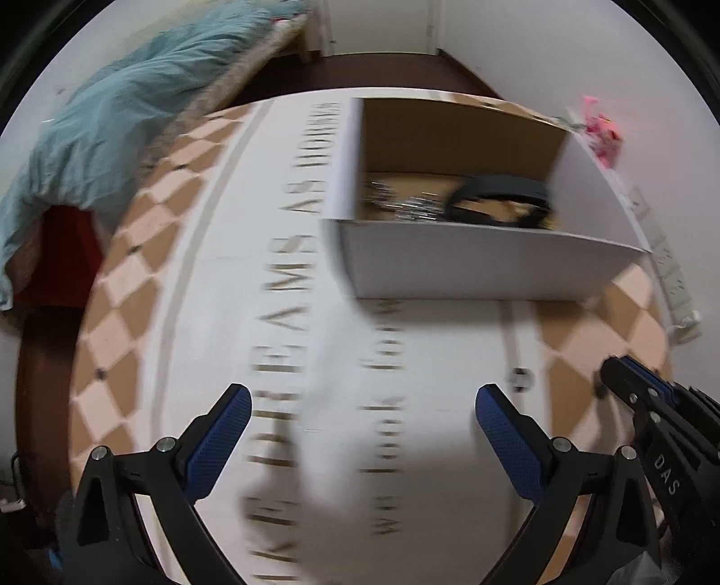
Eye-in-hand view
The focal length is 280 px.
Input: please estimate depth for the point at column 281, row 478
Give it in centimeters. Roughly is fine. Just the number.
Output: 12
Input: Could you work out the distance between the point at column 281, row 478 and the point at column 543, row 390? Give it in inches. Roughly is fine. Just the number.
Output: 6
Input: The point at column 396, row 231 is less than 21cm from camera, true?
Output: Yes.
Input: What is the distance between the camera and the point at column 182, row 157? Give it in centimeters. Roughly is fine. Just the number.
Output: 25
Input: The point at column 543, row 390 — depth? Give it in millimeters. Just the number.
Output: 135
